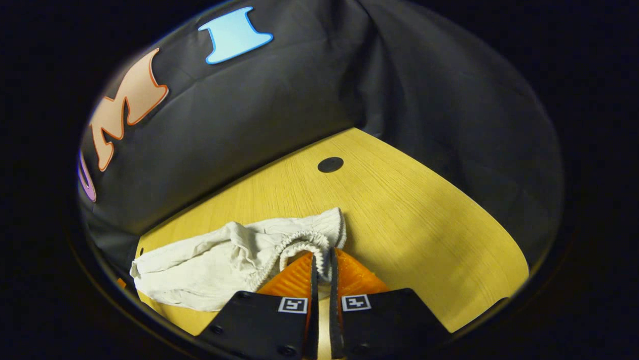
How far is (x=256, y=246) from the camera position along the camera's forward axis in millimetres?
194

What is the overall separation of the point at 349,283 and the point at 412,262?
10.6 cm

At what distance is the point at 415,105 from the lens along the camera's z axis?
0.431 m

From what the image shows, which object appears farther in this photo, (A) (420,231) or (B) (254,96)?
(B) (254,96)

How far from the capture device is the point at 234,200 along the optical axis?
34.7 centimetres

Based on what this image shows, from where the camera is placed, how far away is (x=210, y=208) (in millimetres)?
354

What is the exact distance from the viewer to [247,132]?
340 mm

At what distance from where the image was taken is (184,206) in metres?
0.386

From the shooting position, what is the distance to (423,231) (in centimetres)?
16.2

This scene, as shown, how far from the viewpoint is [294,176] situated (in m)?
0.347

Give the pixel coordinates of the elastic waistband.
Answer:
(306, 236)

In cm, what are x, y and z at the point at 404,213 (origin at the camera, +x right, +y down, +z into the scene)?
(11.5, 5.1, 19.4)

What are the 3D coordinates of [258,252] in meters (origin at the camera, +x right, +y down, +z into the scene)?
(-0.080, 0.107, 0.183)

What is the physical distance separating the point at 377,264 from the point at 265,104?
39.2 centimetres

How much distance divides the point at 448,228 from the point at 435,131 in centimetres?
45.3

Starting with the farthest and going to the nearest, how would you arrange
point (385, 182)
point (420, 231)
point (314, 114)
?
1. point (314, 114)
2. point (385, 182)
3. point (420, 231)

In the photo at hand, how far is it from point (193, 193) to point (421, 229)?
53.8 cm

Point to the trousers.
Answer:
(215, 261)
